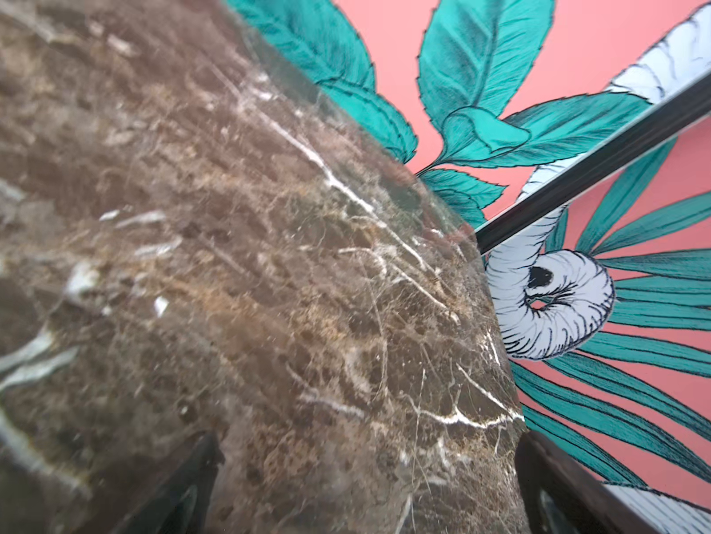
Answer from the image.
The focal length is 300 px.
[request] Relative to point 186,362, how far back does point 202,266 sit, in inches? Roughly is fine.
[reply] 1
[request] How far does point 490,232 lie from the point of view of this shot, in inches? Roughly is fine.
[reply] 22
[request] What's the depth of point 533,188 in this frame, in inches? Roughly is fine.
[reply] 20
